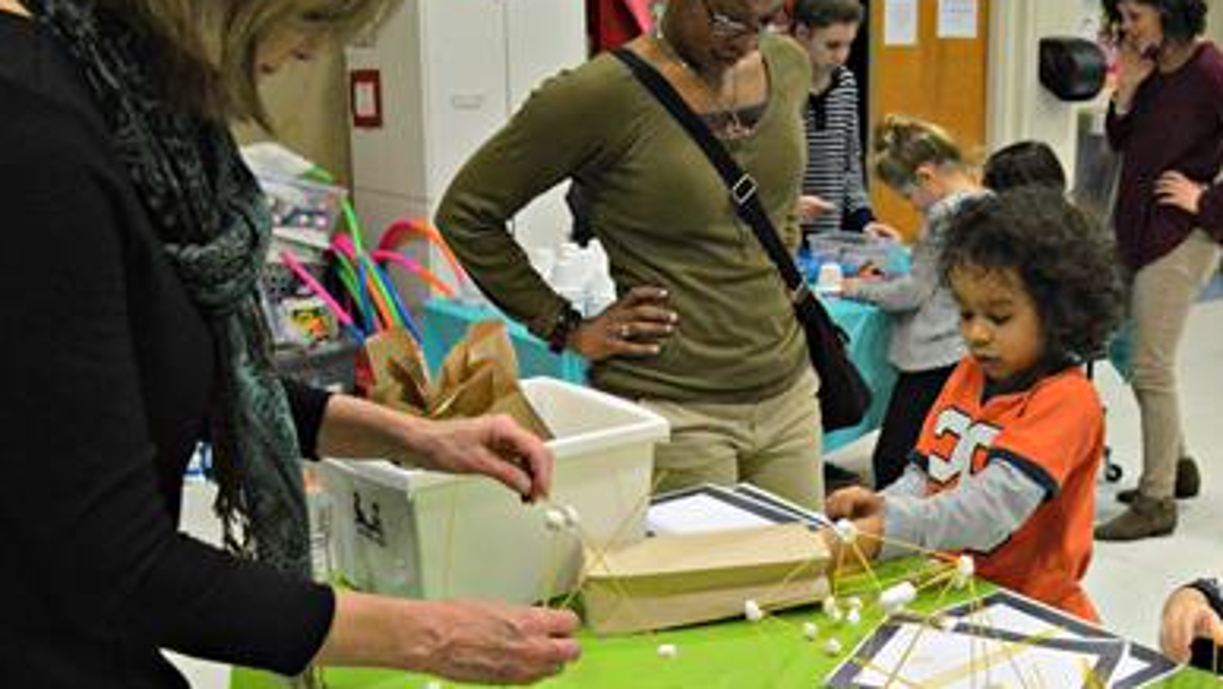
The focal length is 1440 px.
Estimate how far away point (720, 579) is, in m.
1.72
